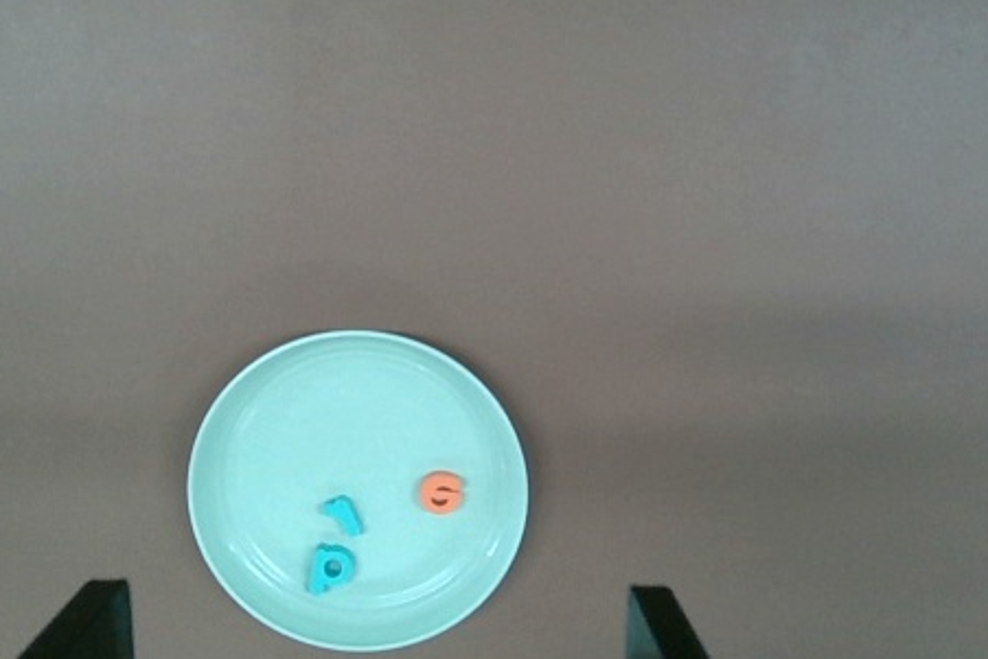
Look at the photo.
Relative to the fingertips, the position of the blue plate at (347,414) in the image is higher.
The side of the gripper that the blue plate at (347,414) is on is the left.
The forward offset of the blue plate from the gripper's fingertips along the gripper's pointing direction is 34.1 centimetres.
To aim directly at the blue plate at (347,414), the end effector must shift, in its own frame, down.
